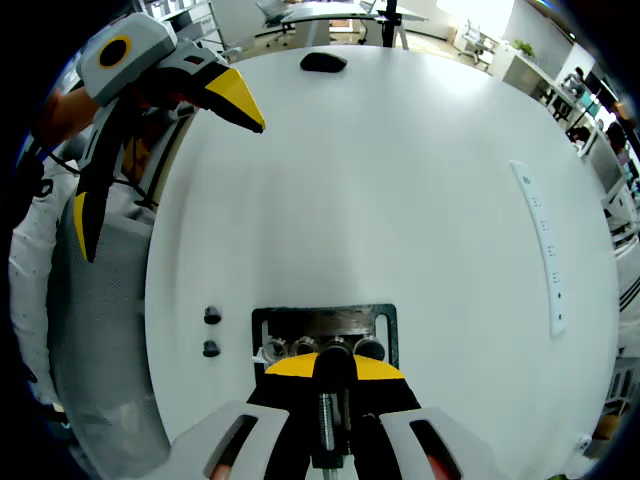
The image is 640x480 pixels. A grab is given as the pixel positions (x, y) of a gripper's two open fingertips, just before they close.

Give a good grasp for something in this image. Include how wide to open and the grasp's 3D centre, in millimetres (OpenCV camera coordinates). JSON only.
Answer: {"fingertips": [[210, 361], [214, 336]], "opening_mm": 29, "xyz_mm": [-124, 99, 181]}

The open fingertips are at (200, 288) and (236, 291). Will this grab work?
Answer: No

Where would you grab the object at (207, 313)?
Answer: [[201, 315], [229, 315]]

